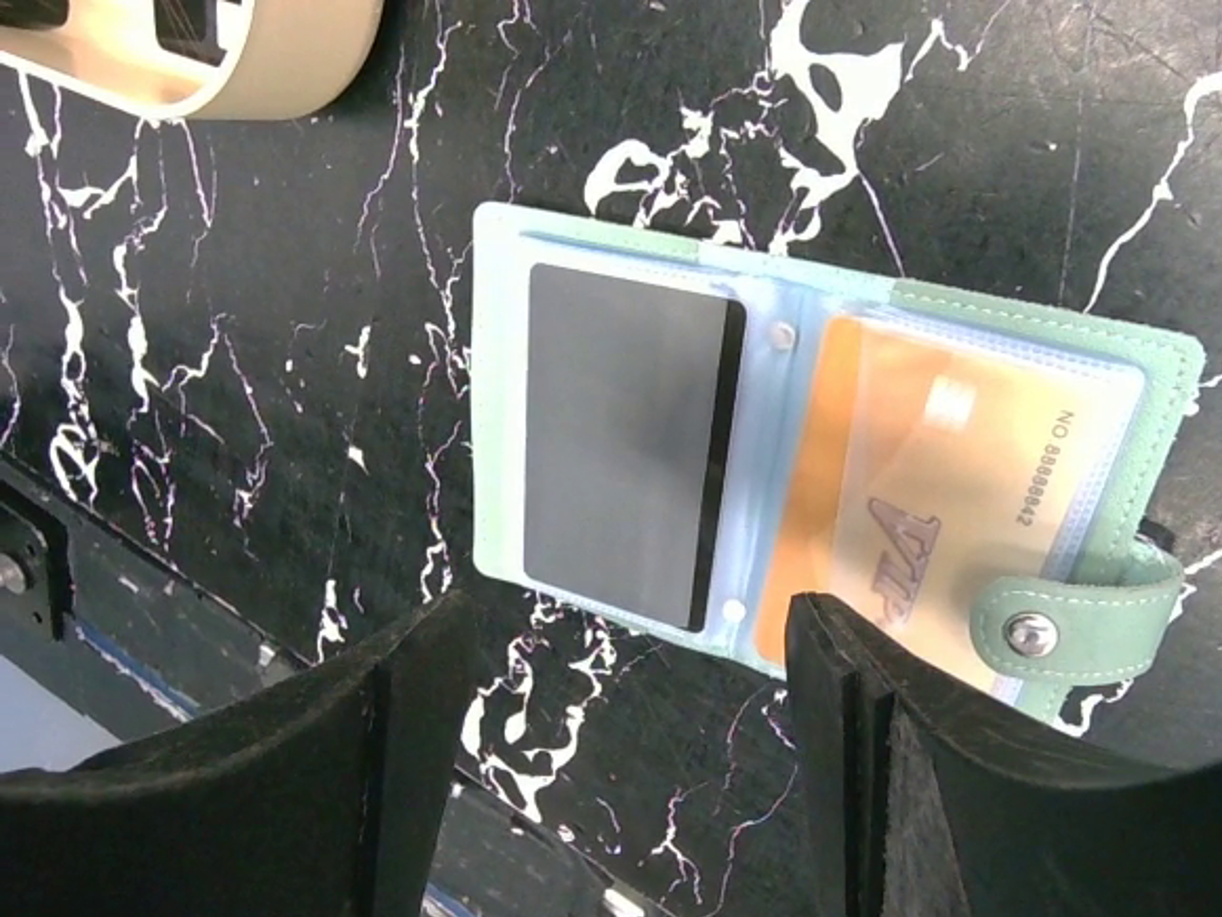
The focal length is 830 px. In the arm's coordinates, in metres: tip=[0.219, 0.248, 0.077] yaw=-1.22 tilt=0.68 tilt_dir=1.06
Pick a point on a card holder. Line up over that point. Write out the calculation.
Card holder: pixel (718, 432)
Spot straight below the gripper: (741, 507)
Gap right in the picture: about -0.006 m
Gap up in the picture: about 0.017 m
Picture right, in the arm's axes = (cos(yaw), sin(yaw)) = (cos(-1.22), sin(-1.22)) = (0.344, -0.939)
Picture up, in the arm's axes = (-sin(yaw), cos(yaw)) = (0.939, 0.344)
Move = gap right * picture right + gap up * picture up = -0.006 * (0.344, -0.939) + 0.017 * (0.939, 0.344) = (0.014, 0.011) m
Target = tip + move = (0.219, 0.248) + (0.014, 0.011) = (0.233, 0.259) m
Length of the move = sqrt(0.014^2 + 0.011^2) = 0.018 m
Lined up already (within 0.02 m)? 0.018 < 0.02, so yes
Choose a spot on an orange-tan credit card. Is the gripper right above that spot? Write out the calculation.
Orange-tan credit card: pixel (941, 461)
Spot straight below the gripper: (741, 507)
Gap right in the picture: about 0.043 m
Gap up in the picture: about 0.018 m
Picture right, in the arm's axes = (cos(yaw), sin(yaw)) = (cos(-1.22), sin(-1.22)) = (0.344, -0.939)
Picture up, in the arm's axes = (-sin(yaw), cos(yaw)) = (0.939, 0.344)
Move = gap right * picture right + gap up * picture up = 0.043 * (0.344, -0.939) + 0.018 * (0.939, 0.344) = (0.032, -0.034) m
Target = tip + move = (0.219, 0.248) + (0.032, -0.034) = (0.251, 0.214) m
Length of the move = sqrt(0.032^2 + (-0.034)^2) = 0.047 m
Lined up (within 0.02 m)? 0.047 >= 0.02, so no
